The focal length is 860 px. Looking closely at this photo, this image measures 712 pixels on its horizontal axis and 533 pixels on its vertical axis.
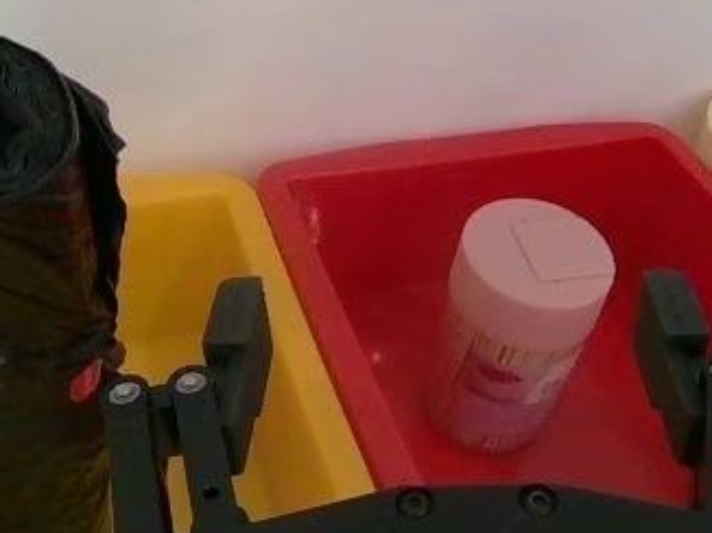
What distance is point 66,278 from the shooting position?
16.5 cm

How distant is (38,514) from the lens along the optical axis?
0.21 metres

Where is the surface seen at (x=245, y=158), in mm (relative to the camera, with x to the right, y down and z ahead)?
(-37, -37, 297)

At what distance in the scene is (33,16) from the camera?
0.23 m

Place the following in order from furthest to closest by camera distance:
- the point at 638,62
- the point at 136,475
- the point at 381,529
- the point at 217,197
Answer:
the point at 638,62, the point at 217,197, the point at 136,475, the point at 381,529

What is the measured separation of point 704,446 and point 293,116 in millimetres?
190

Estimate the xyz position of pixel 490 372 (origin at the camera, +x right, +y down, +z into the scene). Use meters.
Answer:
(0.045, 0.035, 0.286)

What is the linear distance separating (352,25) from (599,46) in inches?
4.48

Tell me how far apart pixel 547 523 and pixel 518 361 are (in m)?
0.17

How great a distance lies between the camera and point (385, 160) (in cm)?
31.9

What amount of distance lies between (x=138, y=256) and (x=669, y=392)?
0.20 metres

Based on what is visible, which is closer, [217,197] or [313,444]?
[313,444]

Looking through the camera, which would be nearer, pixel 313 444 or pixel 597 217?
pixel 313 444

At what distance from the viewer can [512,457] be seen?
32.3cm

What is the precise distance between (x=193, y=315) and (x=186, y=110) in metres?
0.08

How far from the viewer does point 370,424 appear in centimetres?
26.0

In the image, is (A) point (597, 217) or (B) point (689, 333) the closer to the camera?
(B) point (689, 333)

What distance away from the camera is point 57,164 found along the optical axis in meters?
0.15

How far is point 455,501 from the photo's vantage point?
0.378ft

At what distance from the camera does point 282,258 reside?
29.9 cm

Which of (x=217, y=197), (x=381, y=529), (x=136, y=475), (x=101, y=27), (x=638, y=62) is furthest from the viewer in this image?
(x=638, y=62)

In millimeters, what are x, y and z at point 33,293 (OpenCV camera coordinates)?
(-58, 5, 162)

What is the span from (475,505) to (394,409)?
217 millimetres
